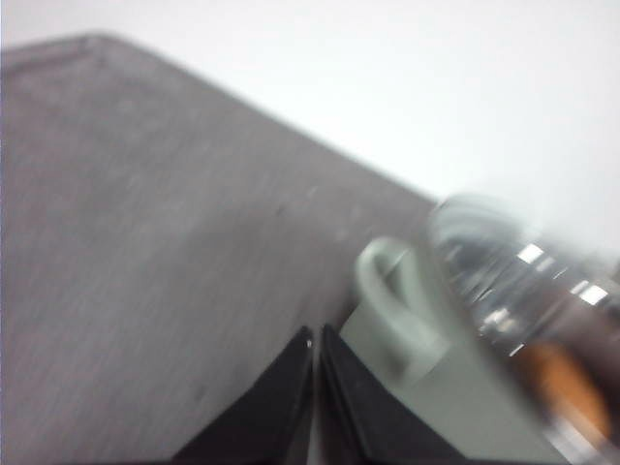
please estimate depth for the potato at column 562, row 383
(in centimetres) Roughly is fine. 26 centimetres.
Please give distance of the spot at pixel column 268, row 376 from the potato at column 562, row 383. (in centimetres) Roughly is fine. 24 centimetres.
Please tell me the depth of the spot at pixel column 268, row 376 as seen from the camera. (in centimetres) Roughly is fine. 10 centimetres.
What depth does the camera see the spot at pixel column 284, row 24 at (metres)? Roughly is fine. 0.67 metres.
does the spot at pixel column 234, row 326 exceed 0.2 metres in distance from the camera Yes.
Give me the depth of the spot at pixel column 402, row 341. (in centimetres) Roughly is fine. 21 centimetres.
